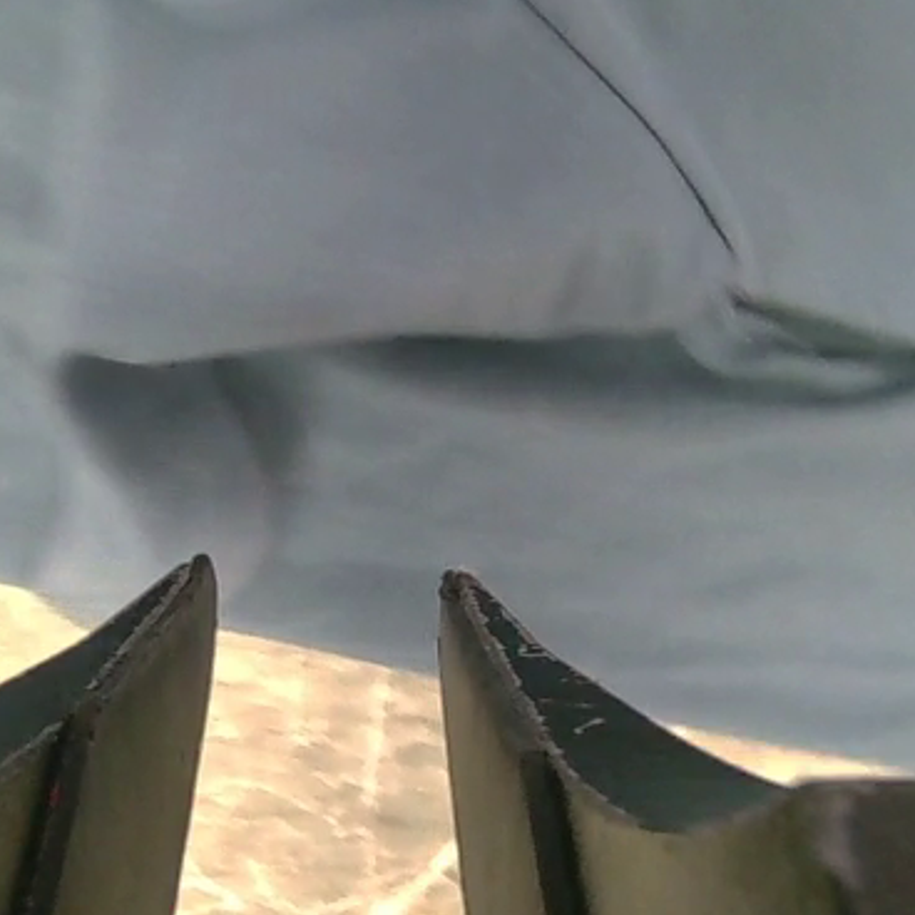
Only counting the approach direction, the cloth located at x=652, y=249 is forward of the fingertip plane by 9.0 centimeters.
